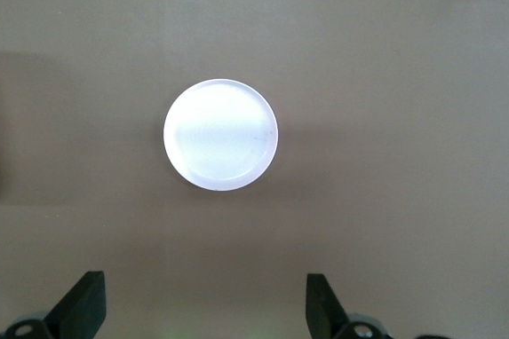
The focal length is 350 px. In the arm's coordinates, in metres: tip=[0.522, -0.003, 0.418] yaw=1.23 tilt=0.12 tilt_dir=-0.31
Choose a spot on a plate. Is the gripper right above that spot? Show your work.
Plate: at (221, 124)
Where the gripper would land: (222, 134)
Offset right in the picture ~ -0.002 m
Offset up in the picture ~ 0.016 m
Picture right, in the arm's axes = (cos(yaw), sin(yaw)) = (cos(1.23), sin(1.23)) = (0.334, 0.942)
Picture up, in the arm's axes = (-sin(yaw), cos(yaw)) = (-0.942, 0.334)
Move = offset right * picture right + offset up * picture up = -0.002 * (0.334, 0.942) + 0.016 * (-0.942, 0.334) = (-0.016, 0.003) m
Goal = tip + move = (0.522, -0.003) + (-0.016, 0.003) = (0.506, 0.000) m
Length of the move = sqrt((-0.016)**2 + 0.003**2) = 0.016 m
Lined up (within 0.02 m)? 0.016 < 0.02, so yes
